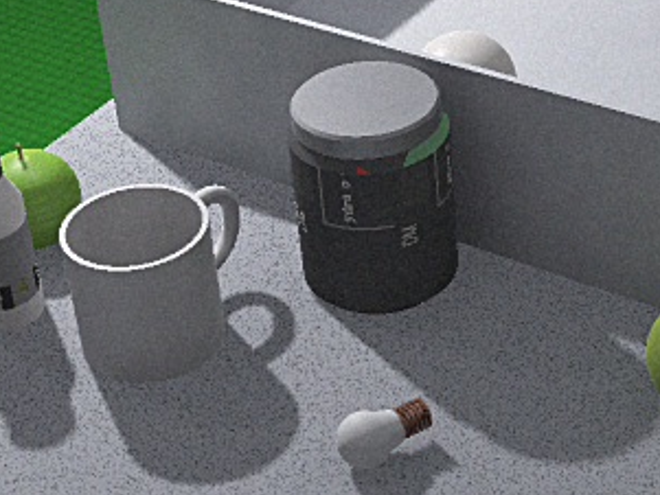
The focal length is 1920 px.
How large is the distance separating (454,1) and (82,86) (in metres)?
1.36

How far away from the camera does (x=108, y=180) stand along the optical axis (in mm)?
1197

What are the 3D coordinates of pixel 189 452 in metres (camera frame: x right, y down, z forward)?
(-0.072, 0.105, 0.982)

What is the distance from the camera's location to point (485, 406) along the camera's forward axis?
991 millimetres

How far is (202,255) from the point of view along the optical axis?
3.318 ft

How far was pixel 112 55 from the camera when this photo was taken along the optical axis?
1210 millimetres

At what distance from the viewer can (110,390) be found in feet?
3.37

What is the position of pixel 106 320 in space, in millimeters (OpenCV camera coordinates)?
(-118, 39, 1011)

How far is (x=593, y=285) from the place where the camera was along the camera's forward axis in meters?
1.06

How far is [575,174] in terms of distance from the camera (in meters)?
1.03

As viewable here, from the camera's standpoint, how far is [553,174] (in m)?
1.04

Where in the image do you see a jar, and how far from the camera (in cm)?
(373, 187), 100.5 cm
